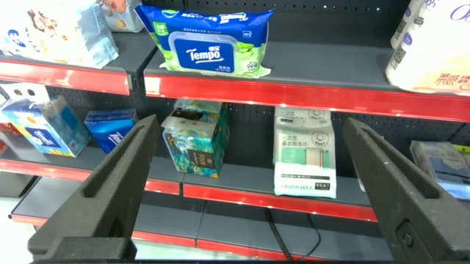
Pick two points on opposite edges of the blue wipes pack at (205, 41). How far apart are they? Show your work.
True size ≈ 17.8 cm
Edge pixels: (153, 40), (267, 44)
Size in the image = sqrt((267 - 153)^2 + (44 - 40)^2) = 114 px
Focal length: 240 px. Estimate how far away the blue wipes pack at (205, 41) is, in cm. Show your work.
Distance from the camera = focal length * true size / size in the image = 240 * 17.8 / 114 = 37.5 cm
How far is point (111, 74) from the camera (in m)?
0.420
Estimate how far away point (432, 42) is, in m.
0.326
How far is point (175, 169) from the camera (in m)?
0.722
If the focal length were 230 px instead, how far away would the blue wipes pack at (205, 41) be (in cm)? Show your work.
Distance from the camera = focal length * true size / size in the image = 230 * 17.8 / 114 = 35.9 cm
